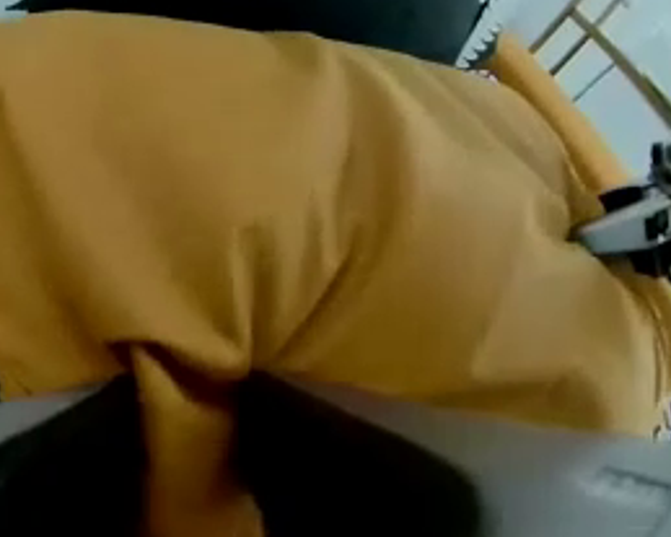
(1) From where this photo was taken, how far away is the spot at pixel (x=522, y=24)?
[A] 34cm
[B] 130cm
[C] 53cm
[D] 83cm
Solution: [D] 83cm
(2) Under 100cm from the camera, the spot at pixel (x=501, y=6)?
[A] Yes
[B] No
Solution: [A] Yes
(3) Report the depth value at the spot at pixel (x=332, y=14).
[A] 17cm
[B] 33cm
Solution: [B] 33cm
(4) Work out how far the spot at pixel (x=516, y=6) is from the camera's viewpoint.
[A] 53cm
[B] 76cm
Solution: [B] 76cm
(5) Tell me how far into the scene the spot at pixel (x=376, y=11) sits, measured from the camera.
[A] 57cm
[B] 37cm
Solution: [B] 37cm
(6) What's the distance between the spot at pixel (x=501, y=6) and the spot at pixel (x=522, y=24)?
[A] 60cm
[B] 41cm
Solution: [B] 41cm
